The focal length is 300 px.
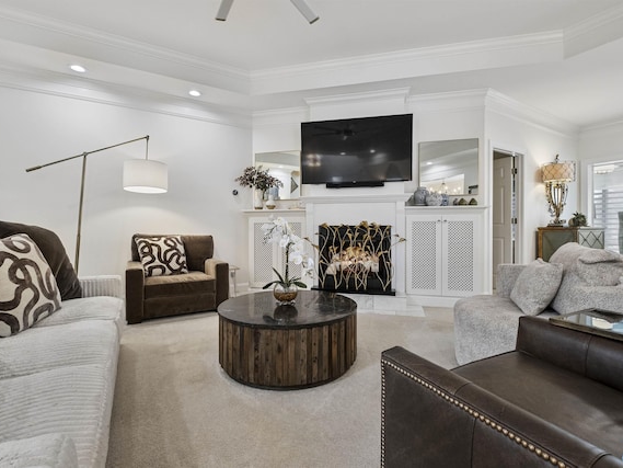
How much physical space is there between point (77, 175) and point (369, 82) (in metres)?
3.50

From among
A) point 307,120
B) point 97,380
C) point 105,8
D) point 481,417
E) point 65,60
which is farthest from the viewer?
point 307,120

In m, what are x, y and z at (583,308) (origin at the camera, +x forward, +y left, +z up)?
(1.64, -1.48, -0.41)

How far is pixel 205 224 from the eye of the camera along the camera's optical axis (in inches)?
168

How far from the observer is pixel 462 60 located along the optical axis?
3175 mm

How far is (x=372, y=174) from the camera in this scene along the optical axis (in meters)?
3.78

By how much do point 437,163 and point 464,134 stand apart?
0.47 metres

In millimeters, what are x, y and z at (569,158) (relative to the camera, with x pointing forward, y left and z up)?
(4952, -4267, 1247)

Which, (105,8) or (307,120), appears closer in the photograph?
(105,8)

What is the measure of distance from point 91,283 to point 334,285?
2.48 m

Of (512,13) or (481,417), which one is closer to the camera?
(481,417)

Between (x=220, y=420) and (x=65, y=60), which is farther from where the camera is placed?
(x=65, y=60)

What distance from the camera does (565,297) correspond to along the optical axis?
1.72 metres

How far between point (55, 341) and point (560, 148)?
21.2 feet

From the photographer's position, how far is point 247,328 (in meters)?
1.80

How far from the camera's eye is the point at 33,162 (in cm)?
334

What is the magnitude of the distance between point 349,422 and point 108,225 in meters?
3.53

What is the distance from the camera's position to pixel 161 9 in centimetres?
266

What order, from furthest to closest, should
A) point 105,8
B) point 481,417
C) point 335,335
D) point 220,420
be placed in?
point 105,8 → point 335,335 → point 220,420 → point 481,417

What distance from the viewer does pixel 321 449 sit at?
4.34 ft

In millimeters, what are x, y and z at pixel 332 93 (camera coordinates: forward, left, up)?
(3793, -262, 1748)

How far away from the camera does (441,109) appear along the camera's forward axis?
151 inches

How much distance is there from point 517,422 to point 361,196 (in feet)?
11.0
